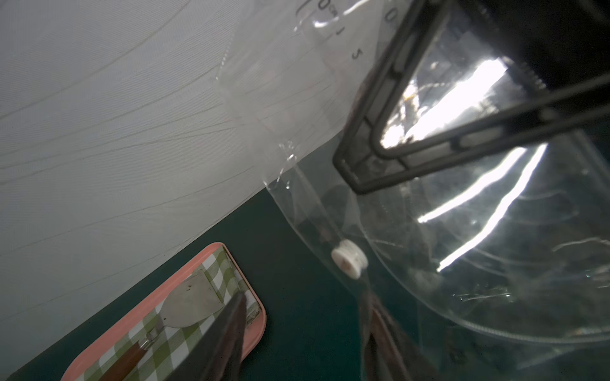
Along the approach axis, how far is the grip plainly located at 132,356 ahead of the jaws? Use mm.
112 mm
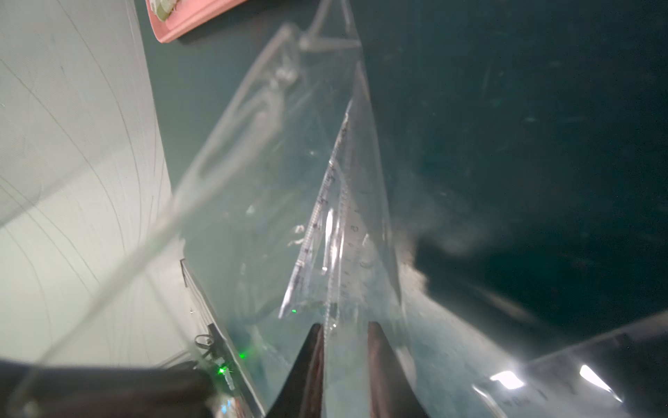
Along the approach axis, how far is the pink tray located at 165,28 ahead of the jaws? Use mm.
247 mm
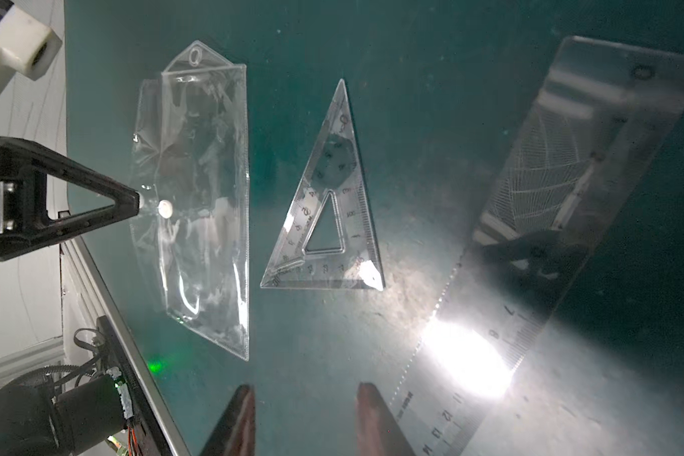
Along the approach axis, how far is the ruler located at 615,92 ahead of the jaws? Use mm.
32 mm
